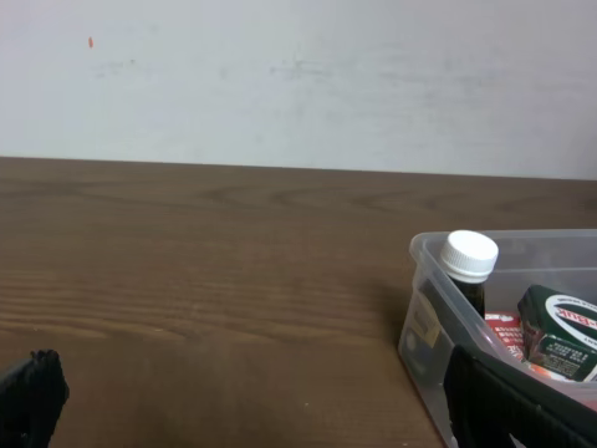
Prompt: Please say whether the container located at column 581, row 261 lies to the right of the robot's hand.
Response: Yep.

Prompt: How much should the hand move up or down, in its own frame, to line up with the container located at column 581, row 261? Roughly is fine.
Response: Down: 9 cm.

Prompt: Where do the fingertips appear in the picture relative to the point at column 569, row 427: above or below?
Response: Above.

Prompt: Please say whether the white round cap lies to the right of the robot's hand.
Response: Yep.

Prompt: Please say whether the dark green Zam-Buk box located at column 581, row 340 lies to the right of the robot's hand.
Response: Yep.

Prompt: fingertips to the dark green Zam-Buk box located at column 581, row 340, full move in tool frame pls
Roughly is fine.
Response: Right: 21 cm, then down: 10 cm, then forward: 12 cm.

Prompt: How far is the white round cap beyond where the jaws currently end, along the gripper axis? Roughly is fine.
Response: 14 cm.

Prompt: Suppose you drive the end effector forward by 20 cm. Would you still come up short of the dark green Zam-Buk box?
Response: Nope.

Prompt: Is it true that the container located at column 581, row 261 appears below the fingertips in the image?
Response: Nope.

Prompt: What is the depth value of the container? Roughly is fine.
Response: 31 cm.

